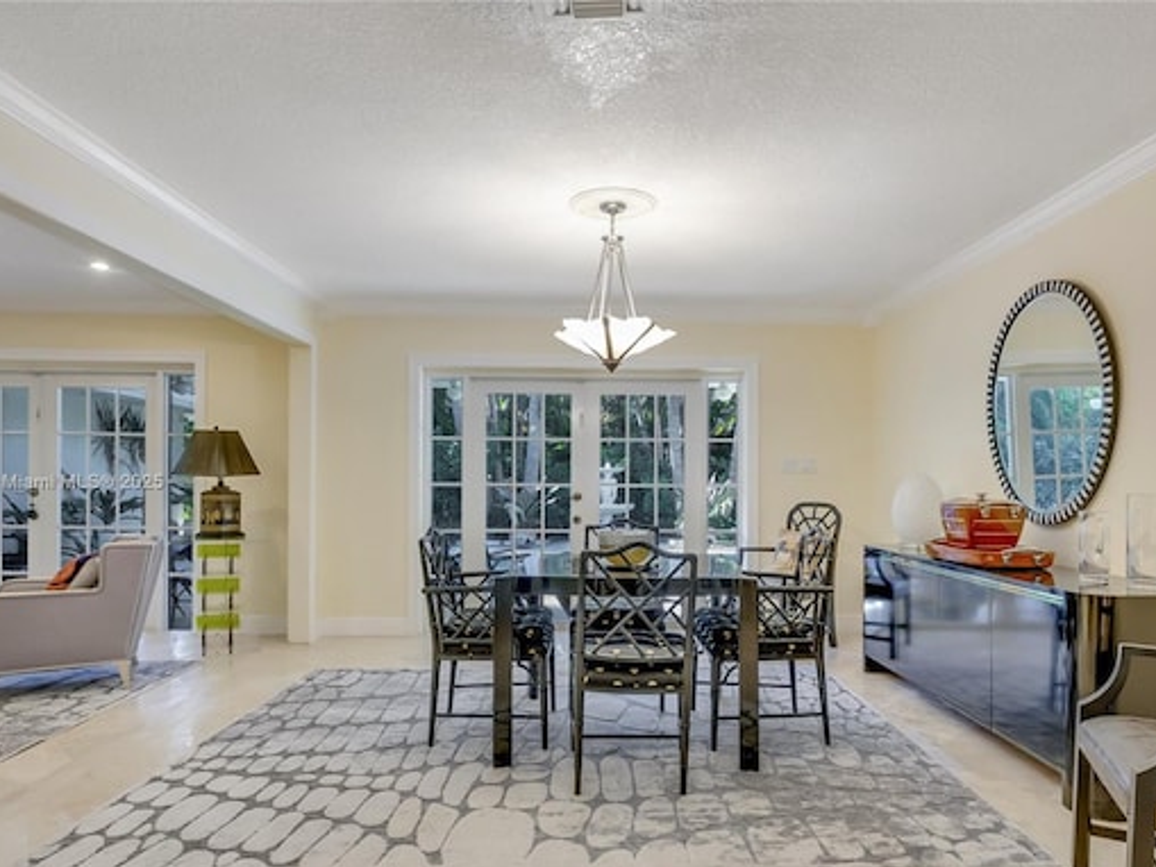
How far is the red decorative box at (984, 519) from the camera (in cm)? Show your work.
Endpoints: (941, 513), (1026, 519)
True size ~ 37.2 cm
Apparent size = sqrt((1026 - 941)**2 + (519 - 513)**2) = 85 px
Focal length ~ 730 px
Depth = focal length * true size / apparent size = 730 * 37.2 / 85 = 319.5 cm
